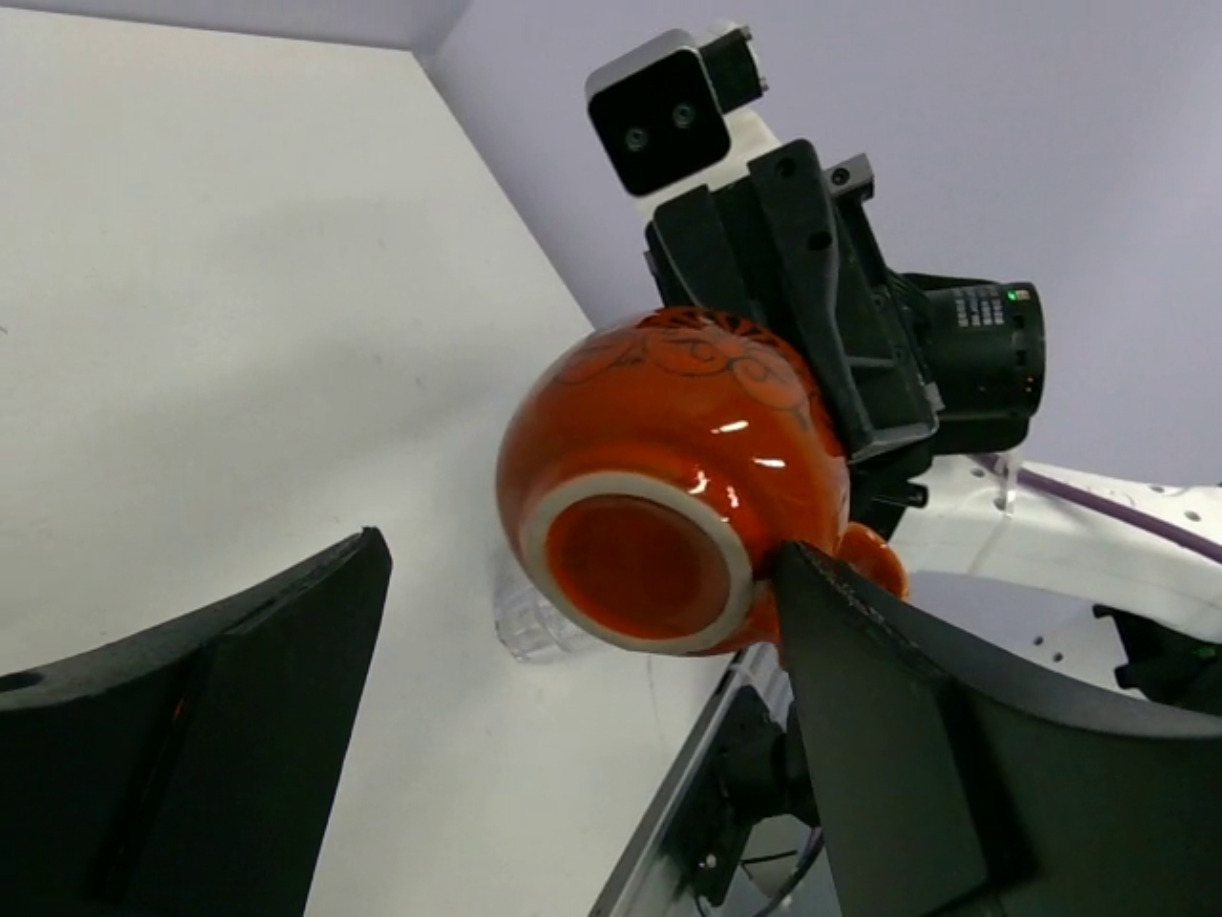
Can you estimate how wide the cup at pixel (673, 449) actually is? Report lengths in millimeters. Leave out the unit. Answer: 76
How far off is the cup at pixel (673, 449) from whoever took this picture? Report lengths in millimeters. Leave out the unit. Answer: 149
